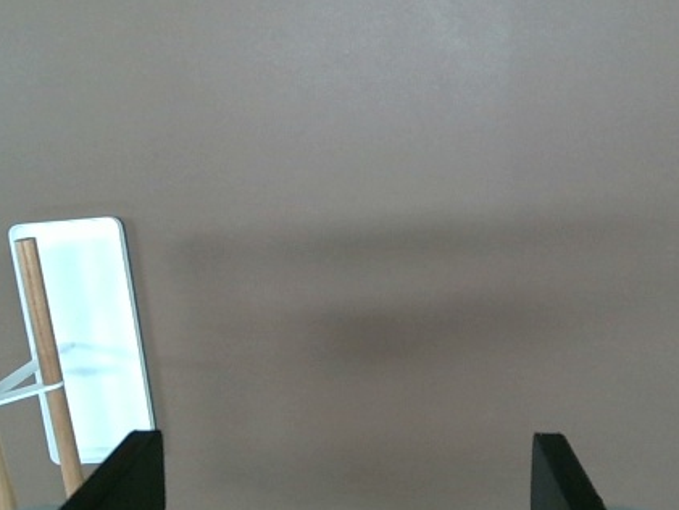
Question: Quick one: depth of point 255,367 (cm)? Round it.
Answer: 60 centimetres

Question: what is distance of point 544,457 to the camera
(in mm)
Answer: 137 millimetres

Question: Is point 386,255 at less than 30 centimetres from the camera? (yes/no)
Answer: no

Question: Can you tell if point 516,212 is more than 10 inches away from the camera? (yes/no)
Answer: yes

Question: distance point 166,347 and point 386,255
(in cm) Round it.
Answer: 23 centimetres

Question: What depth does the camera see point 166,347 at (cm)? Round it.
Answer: 61 centimetres

